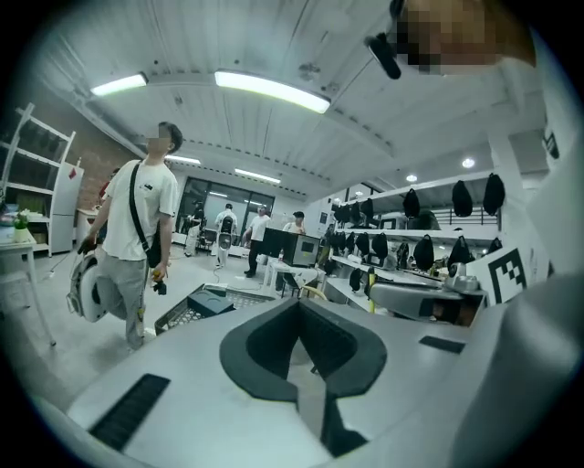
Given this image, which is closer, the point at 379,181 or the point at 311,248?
the point at 311,248

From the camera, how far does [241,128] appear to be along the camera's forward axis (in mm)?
2086

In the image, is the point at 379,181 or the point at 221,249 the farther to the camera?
the point at 379,181

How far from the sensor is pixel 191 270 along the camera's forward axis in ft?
8.288

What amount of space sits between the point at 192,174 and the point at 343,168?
521.3cm

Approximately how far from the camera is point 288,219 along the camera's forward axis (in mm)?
4838

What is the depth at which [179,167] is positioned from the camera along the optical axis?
4.016 m

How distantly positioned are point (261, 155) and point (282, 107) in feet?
5.143

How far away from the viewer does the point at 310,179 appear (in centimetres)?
342.4

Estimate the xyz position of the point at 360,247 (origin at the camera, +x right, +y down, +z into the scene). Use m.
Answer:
(0.749, 0.171, 1.475)

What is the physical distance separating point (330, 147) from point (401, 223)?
1.853 metres

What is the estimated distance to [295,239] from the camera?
1.924m

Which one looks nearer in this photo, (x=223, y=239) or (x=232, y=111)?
(x=232, y=111)

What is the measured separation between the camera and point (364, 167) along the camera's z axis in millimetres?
2556

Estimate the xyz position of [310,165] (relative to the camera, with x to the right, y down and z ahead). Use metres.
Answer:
(0.372, -1.581, 3.080)

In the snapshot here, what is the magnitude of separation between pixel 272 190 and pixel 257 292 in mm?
3818

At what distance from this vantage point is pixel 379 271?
1279mm
